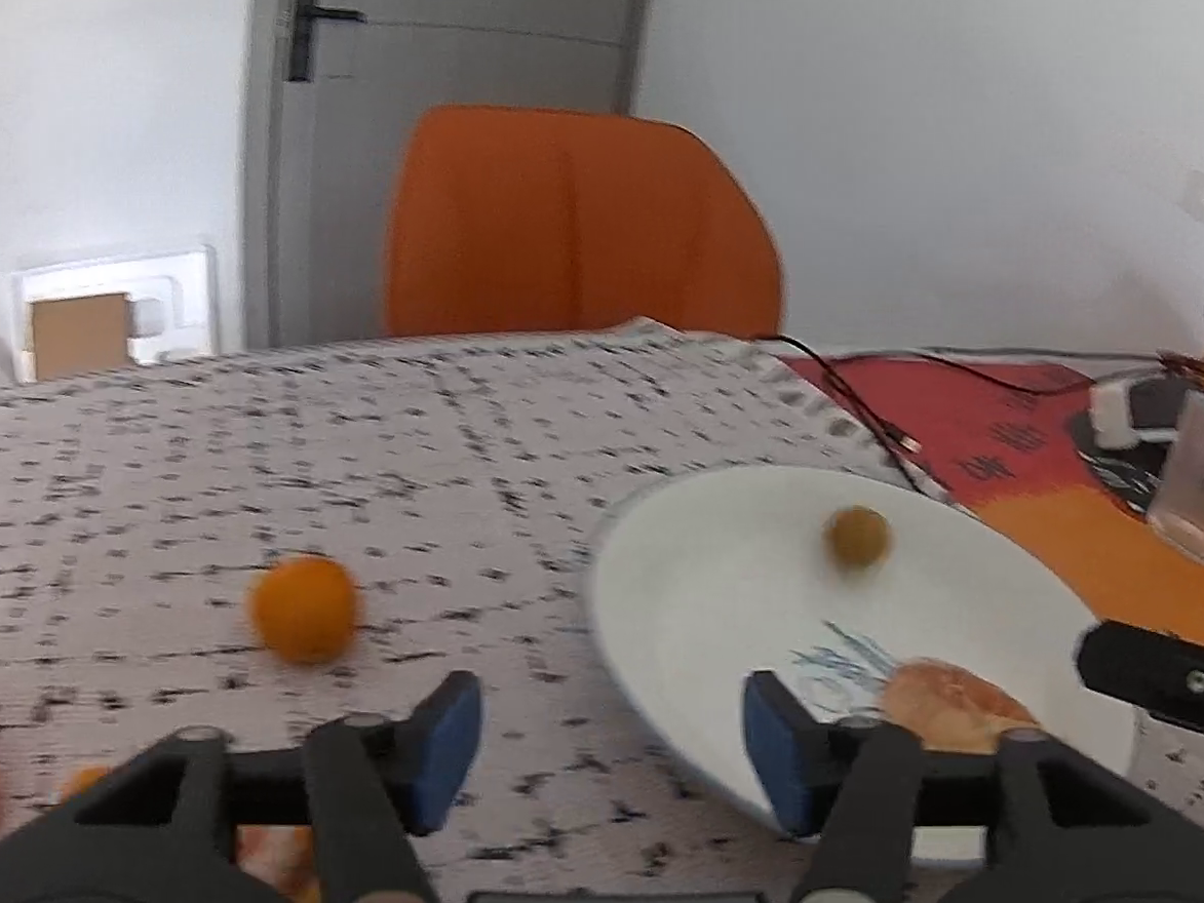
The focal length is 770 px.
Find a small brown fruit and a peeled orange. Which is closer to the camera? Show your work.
Small brown fruit: at (858, 537), depth ~ 30.8 cm
Peeled orange: at (950, 703), depth ~ 23.7 cm
Depths: 23.7 < 30.8
Closer to the camera: peeled orange
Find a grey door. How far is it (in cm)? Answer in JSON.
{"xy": [459, 27], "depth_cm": 136.8}
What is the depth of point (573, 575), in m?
0.305
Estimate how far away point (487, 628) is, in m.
0.271
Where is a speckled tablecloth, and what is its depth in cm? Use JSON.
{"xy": [211, 498], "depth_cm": 30.7}
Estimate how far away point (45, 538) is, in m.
0.264
